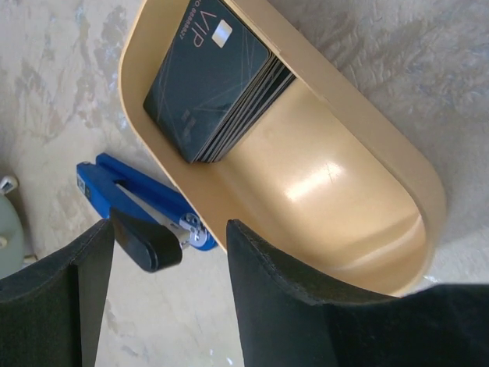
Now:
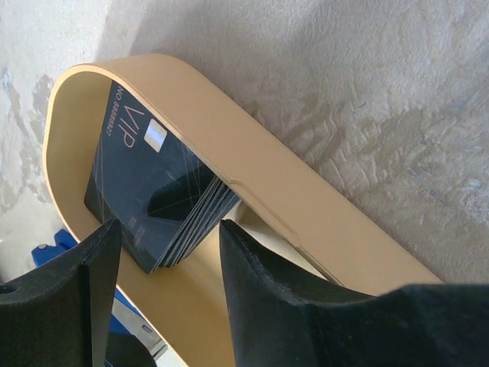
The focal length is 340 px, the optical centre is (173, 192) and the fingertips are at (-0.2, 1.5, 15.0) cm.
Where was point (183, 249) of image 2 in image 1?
[225, 141]
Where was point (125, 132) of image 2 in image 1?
[197, 33]
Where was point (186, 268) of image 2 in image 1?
[221, 171]
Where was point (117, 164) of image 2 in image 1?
[183, 64]
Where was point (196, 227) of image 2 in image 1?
[241, 115]
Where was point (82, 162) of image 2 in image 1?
[147, 72]
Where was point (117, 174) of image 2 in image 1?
[181, 73]
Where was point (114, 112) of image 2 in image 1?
[190, 18]
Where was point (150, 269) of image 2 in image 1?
[191, 158]
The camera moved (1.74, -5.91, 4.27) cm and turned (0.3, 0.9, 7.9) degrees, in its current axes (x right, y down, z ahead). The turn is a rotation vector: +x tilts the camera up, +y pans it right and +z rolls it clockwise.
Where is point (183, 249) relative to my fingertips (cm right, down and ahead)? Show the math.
In image 1: (225, 141)
Lens distortion: small
Corrected for the turn = (225, 141) rotated by (-0.3, -0.9, -7.9) degrees = (212, 137)
Shift in y = 137 - 249 = -112 px
Pixels from centre = 137 - 192 = -55 px
Depth = (focal length * move down - pixels from centre * move ahead) / shift = (340 * (-5.91) - (-55) * 4.27) / (-112) = (-2009.4 - (-234.85)) / (-112) = -1774.55 / (-112) = 15.8 cm
Right of the camera = (x - centre x) * depth / focal length = (183 - 173) * 15.8 / 340 = 0.5 cm
Down from the camera = (y - centre y) * depth / focal length = (249 - 192) * 15.8 / 340 = 2.6 cm
From the fingertips = (right, down, depth) - fingertips = (0.5, 2.6, 15.8) - (-0.2, 1.5, 15.0) = (0.7, 1.1, 0.8) cm
Would closing now pinch that exact spot? maybe
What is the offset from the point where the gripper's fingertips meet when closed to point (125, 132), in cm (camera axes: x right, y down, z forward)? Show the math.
In image 1: (197, 33)
Lens distortion: small
Corrected for the turn = (197, 33) rotated by (-0.3, -0.9, -7.9) degrees = (170, 34)
Shift in y = 34 - 132 = -98 px
Pixels from centre = 34 - 192 = -158 px
Depth = (focal length * move down - pixels from centre * move ahead) / shift = (340 * (-5.91) - (-158) * 4.27) / (-98) = (-2009.4 - (-674.66)) / (-98) = -1334.74 / (-98) = 13.6 cm
Right of the camera = (x - centre x) * depth / focal length = (125 - 173) * 13.6 / 340 = -1.9 cm
Down from the camera = (y - centre y) * depth / focal length = (132 - 192) * 13.6 / 340 = -2.4 cm
From the fingertips = (right, down, depth) - fingertips = (-1.9, -2.4, 13.6) - (-0.2, 1.5, 15.0) = (-1.7, -3.9, -1.4) cm
Would closing now pinch that exact spot? no
